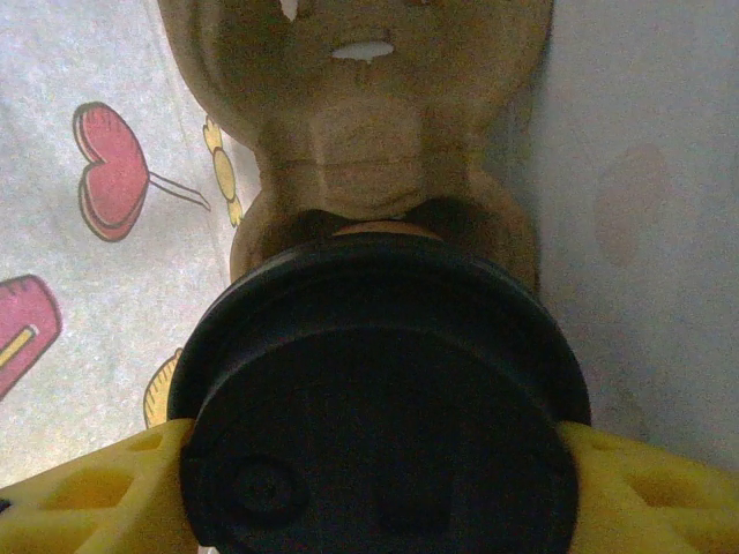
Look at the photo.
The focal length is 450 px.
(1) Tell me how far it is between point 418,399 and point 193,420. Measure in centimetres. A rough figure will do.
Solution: 5
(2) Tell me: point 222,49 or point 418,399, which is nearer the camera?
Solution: point 418,399
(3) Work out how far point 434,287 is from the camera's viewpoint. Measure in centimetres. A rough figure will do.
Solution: 8
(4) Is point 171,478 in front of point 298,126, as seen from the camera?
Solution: yes
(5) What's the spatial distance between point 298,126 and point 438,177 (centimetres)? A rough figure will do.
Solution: 5
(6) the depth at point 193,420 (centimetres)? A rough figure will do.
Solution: 9
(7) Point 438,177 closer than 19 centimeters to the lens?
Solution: yes
